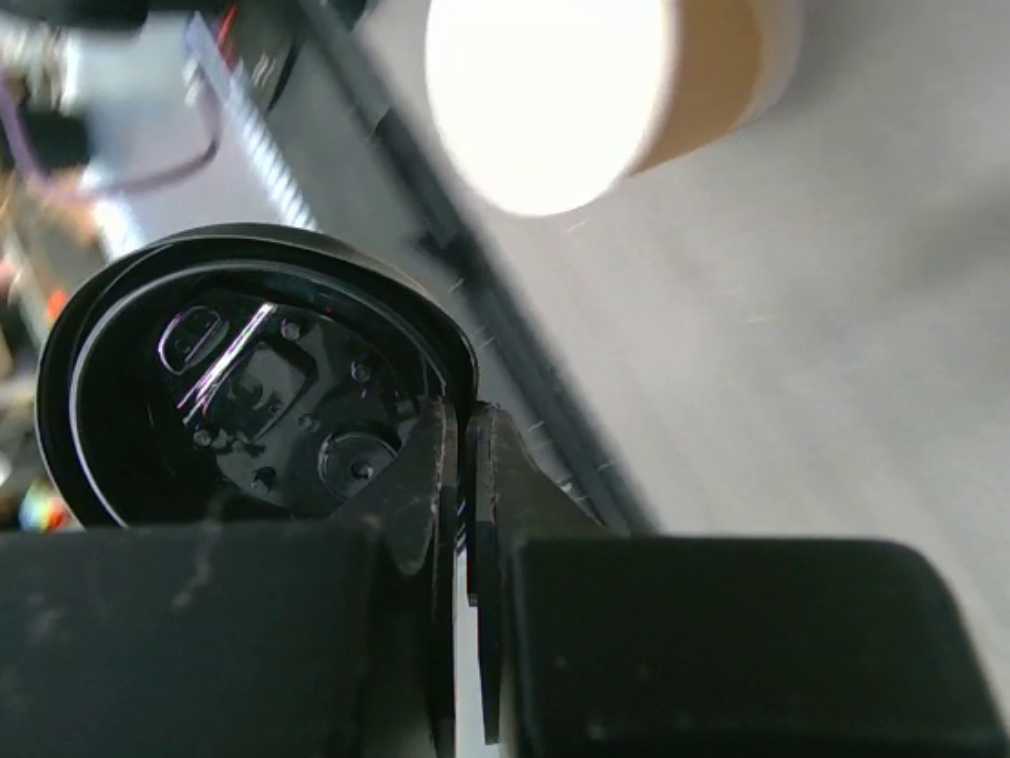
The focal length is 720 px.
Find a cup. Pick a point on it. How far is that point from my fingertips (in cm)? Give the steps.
Where the fingertips would meet: pixel (474, 423), depth ≈ 14.9 cm
Cup: pixel (604, 40), depth ≈ 18.0 cm
Forward = object depth − fingertip depth = 18.0 − 14.9 = 3.1 cm
Right of the fingertips ≈ 3.2 cm
Down from the fingertips ≈ -9.3 cm
Distance = √(forward² + right² + down²) = √(3.1² + 3.2² + (-9.3)²) = 10.3 cm
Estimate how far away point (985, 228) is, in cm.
21.0
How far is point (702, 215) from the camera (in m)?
0.279
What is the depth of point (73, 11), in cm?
41.2
